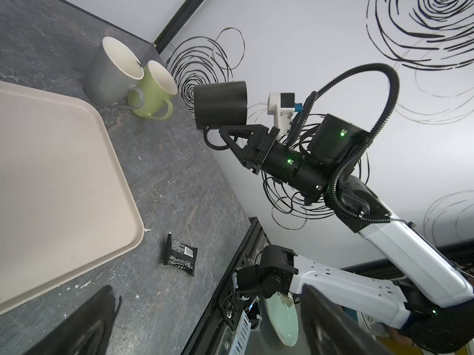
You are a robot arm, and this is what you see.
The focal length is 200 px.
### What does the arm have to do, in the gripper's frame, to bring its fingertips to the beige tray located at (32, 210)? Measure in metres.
0.219 left, 0.054 down, 0.148 forward

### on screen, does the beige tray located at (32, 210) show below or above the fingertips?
Above.

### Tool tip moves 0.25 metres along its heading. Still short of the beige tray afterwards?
No.

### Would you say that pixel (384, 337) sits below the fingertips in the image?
Yes.

